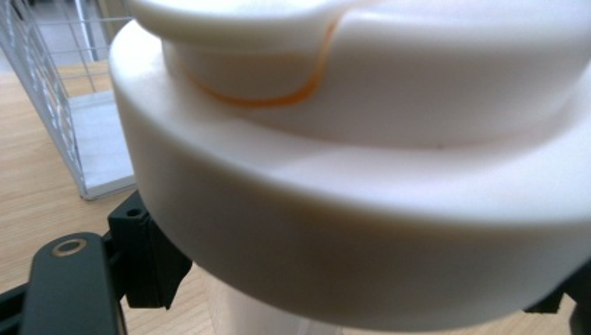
Q: Is the spot at pixel 151,320 nearer to the point the photo was taken from than the spot at pixel 92,211?
A: yes
Q: The spot at pixel 105,92 vs the spot at pixel 2,242: how much deeper into the scene is the first (mm)?
A: 129 mm
Q: How far is it from the spot at pixel 151,320 over to the spot at pixel 70,225 (mm)?
A: 98 mm
Q: Could you estimate how far the spot at pixel 70,225 is from the camera (mm)?
A: 215 mm
Q: Estimate the distance that separates the spot at pixel 92,211 and the spot at pixel 116,182. Give it in mm.
A: 27 mm
